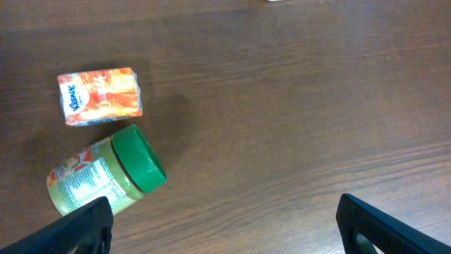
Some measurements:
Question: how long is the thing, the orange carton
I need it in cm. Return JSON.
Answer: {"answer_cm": 7.9}

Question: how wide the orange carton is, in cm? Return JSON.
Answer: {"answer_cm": 5.4}

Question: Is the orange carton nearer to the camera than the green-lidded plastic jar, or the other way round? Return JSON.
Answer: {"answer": "green-lidded plastic jar"}

